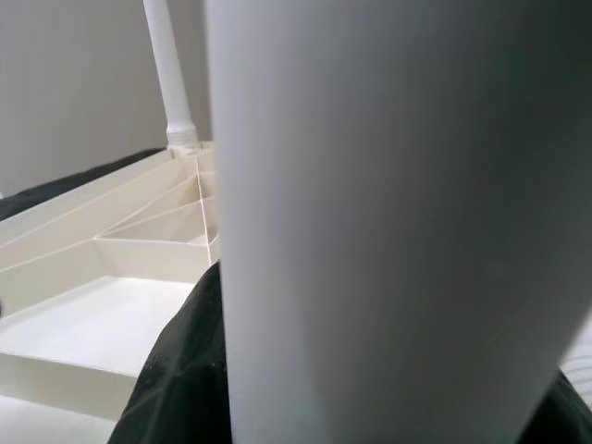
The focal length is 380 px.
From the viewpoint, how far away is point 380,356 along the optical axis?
60 mm

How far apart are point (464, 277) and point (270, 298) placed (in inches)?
1.19

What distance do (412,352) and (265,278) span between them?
2.6 centimetres

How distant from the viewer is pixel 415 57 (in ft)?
0.146

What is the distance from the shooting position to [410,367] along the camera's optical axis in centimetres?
6.1

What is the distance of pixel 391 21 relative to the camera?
1.73 inches

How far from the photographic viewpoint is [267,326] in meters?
0.063

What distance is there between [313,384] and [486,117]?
50mm

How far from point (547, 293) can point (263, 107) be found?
5.2 cm

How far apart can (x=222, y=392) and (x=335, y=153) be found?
4.4 centimetres

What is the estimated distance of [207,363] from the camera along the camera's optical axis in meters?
0.064

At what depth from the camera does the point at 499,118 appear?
46mm

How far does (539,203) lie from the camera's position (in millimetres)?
51

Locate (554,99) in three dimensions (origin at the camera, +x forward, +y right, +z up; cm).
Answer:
(4.5, 3.1, 1.4)

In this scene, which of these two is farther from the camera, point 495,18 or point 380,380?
point 380,380

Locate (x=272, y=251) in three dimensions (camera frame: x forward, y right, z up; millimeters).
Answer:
(59, -4, -5)

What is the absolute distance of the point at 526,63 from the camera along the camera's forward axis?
0.044m

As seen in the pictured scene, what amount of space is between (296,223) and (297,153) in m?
0.011

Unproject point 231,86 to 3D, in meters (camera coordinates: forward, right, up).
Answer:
(0.055, -0.009, 0.019)
